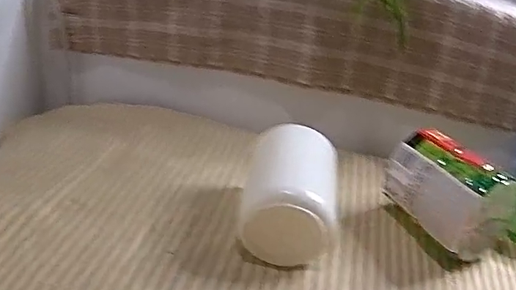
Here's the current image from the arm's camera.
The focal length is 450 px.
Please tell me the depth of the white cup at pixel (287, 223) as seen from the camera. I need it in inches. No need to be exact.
Its depth is about 12 inches.
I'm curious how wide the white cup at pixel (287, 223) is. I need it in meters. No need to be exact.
About 0.07 meters.
